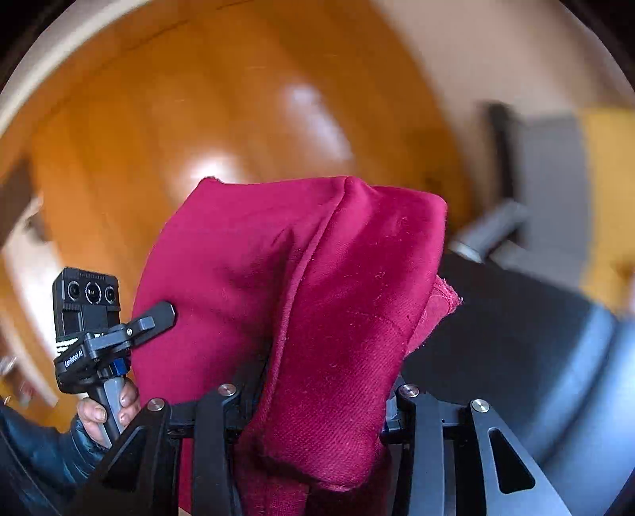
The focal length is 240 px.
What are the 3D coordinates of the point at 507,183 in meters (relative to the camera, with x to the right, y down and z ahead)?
(0.872, -0.430, 0.803)

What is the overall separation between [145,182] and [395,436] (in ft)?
3.973

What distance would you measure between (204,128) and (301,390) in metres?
1.169

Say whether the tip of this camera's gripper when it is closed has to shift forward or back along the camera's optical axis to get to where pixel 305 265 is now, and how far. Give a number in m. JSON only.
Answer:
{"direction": "back", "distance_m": 0.028}

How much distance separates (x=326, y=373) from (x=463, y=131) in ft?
5.196

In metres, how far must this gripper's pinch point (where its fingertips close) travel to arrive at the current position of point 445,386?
0.276

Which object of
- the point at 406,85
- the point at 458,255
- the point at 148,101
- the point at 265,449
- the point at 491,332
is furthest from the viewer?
the point at 406,85

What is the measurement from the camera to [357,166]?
105.0cm

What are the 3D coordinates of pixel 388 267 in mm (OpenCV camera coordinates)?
(28, -4, 91)

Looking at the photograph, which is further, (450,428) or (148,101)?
(148,101)

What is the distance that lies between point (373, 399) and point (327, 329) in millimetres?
28

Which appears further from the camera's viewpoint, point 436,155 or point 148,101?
point 436,155

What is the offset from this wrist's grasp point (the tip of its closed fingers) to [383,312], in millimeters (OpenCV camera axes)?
(21, -25, -51)

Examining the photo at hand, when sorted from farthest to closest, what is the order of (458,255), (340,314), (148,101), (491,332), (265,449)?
1. (148,101)
2. (458,255)
3. (491,332)
4. (340,314)
5. (265,449)

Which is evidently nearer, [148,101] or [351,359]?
[351,359]

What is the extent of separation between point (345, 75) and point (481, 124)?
0.774 meters

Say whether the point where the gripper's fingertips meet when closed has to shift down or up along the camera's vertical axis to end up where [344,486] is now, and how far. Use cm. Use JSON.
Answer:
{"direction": "down", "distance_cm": 2.0}

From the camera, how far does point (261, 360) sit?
93 millimetres

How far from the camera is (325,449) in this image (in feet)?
0.176

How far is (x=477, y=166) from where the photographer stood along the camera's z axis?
3.649 feet

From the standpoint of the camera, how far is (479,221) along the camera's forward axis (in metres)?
0.737

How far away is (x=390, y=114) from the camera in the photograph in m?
1.019

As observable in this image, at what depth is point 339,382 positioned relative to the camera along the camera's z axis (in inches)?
2.63

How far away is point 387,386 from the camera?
0.068m

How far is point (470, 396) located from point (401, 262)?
11.60 inches

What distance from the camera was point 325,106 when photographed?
3.109ft

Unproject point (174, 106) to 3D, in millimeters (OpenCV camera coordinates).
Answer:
(-673, -808, 791)
